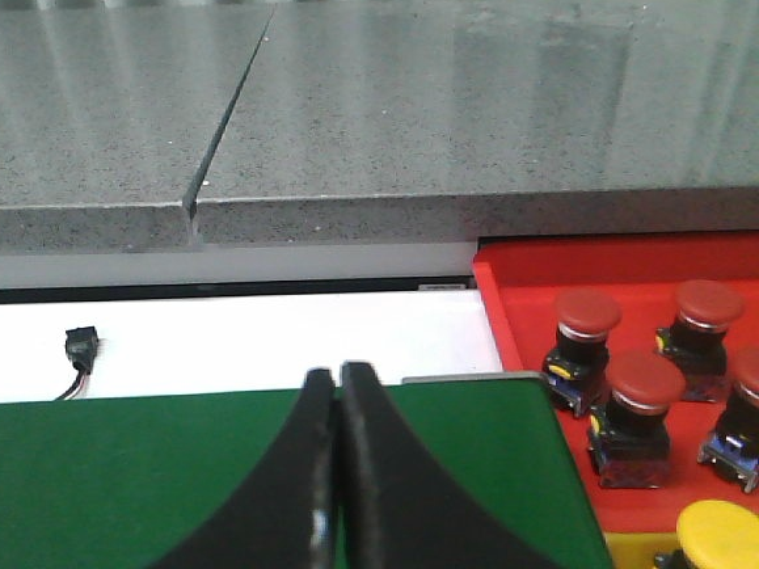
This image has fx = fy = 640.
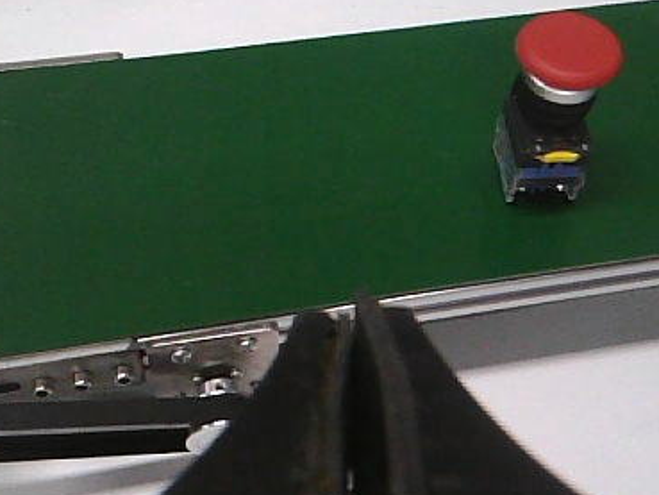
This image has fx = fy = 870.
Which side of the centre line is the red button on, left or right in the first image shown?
Right.
